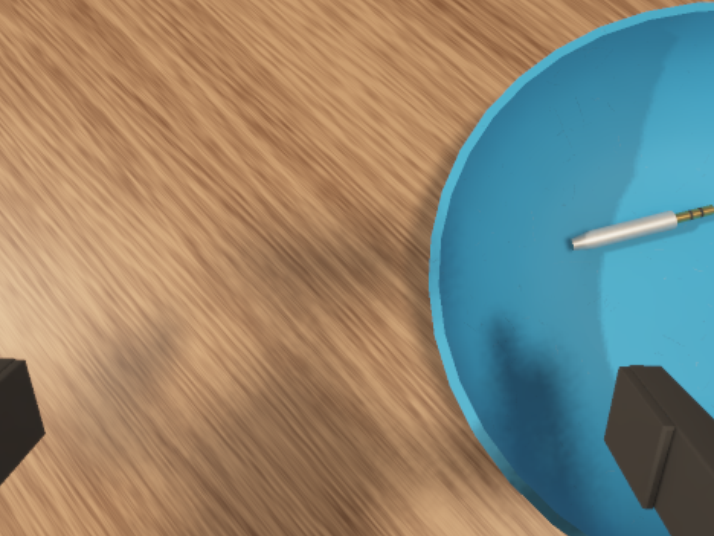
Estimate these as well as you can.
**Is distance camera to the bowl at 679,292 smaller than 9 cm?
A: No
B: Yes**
A

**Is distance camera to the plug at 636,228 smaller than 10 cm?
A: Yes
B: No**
B

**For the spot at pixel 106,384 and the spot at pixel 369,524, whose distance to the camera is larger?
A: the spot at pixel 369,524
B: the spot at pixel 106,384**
B

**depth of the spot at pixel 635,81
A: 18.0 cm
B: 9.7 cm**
A

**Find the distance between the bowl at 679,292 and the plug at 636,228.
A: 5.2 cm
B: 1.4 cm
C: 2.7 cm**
C

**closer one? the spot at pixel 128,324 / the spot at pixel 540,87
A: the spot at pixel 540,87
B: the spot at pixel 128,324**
A

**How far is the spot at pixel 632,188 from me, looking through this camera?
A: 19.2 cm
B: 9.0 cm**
A

